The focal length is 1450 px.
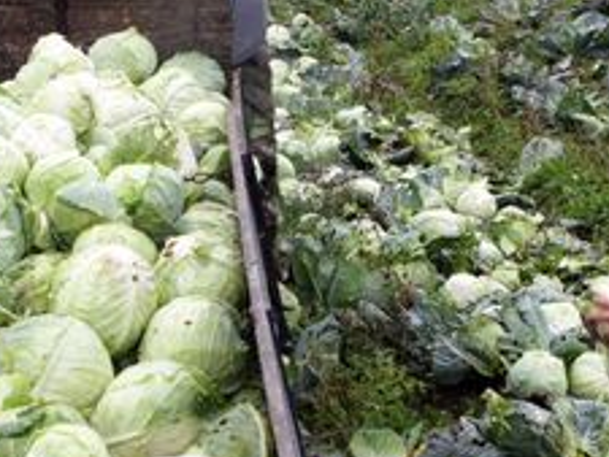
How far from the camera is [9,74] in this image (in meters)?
5.90

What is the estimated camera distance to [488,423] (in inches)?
202

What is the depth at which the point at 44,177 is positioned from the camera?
4.44 meters

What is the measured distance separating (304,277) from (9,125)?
165 centimetres

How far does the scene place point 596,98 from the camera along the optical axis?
1024 cm

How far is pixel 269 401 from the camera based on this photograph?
308 centimetres

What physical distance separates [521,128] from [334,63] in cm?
236

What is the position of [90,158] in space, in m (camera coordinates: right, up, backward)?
(-0.71, 0.23, -4.75)

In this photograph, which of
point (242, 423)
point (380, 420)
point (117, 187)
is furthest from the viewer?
point (380, 420)

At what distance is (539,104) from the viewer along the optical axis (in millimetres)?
10082

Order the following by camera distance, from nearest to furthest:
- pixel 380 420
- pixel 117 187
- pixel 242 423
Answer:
1. pixel 242 423
2. pixel 117 187
3. pixel 380 420

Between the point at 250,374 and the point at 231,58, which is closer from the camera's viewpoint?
the point at 250,374

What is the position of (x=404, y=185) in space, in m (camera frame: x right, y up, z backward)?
(0.52, 0.23, -7.68)

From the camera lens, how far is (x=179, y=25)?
5.89 m

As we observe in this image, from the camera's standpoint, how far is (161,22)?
19.3ft

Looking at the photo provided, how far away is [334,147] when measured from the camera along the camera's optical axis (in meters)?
8.33

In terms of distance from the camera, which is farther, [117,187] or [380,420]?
[380,420]

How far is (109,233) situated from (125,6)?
1.96 m

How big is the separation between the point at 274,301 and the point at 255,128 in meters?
1.78

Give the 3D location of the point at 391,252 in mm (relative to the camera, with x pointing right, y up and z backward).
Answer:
(397, -111, -6782)

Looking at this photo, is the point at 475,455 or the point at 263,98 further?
the point at 263,98

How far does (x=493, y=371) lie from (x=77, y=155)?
80.6 inches

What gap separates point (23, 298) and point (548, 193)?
5.10 m
